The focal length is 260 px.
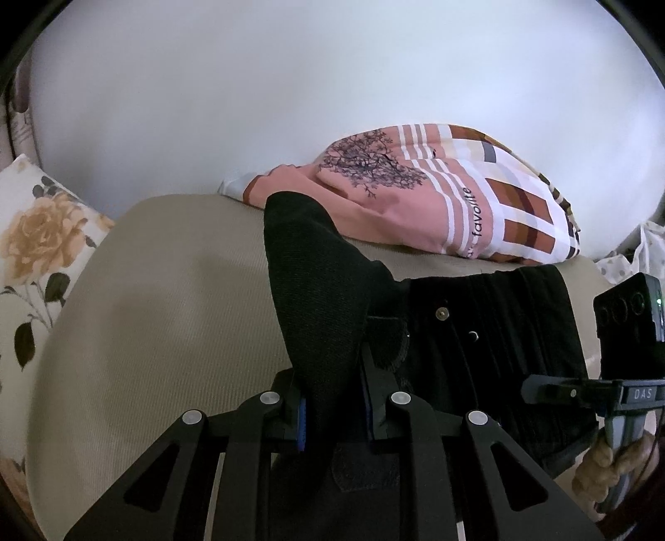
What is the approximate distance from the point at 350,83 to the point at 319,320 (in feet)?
1.404

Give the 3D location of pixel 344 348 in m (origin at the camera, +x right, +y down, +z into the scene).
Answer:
(0.005, 0.027, 0.102)

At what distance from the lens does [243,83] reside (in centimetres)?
32.7

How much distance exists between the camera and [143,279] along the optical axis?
0.254 metres

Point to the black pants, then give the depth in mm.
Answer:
(316,292), 105 mm

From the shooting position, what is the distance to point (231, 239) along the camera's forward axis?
1.046 feet

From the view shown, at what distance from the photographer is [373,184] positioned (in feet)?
1.052

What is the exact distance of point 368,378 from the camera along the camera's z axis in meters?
0.091

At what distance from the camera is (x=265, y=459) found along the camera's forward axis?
0.183 ft

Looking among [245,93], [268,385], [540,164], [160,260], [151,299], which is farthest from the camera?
[540,164]

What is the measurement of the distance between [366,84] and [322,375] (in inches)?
17.81

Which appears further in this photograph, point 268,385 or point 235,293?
point 235,293

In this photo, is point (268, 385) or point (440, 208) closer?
point (268, 385)

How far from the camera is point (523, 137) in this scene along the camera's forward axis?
15.03 inches

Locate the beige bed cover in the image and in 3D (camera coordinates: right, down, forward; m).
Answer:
(165,312), at (-0.180, 0.033, 0.234)

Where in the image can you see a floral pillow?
(37, 241)

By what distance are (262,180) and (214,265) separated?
0.520ft

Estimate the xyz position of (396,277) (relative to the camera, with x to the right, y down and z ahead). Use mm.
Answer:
(78, -6, 312)

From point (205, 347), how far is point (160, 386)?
61mm

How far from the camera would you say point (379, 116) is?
38.8cm
